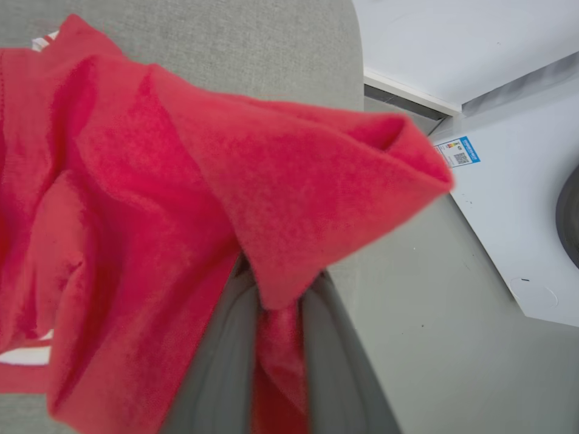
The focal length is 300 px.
**The white washing machine near (544, 200) is how far from the camera?**
around 0.729 m

**Which is closer to the camera if you compare the spot at (276, 23) and the spot at (432, 325)?**
the spot at (276, 23)

**the depth at the spot at (495, 275)?**
around 1.038 m

